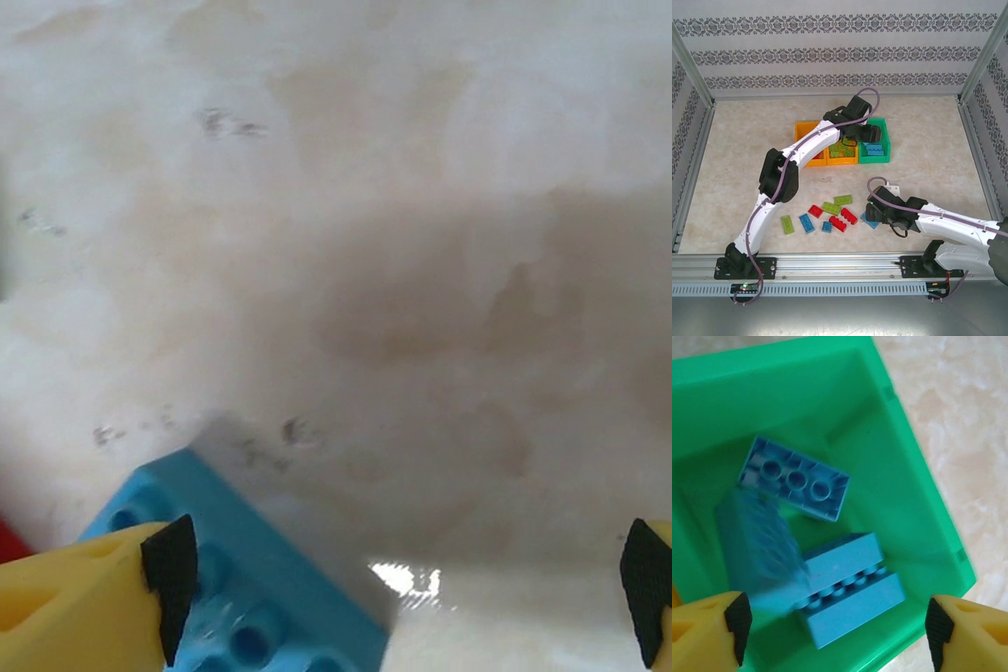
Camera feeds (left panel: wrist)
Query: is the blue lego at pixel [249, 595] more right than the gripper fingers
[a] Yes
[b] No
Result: [b] No
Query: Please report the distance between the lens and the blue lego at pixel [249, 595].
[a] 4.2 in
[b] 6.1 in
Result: [a] 4.2 in
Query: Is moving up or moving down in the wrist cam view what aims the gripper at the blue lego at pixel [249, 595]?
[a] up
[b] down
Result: [b] down
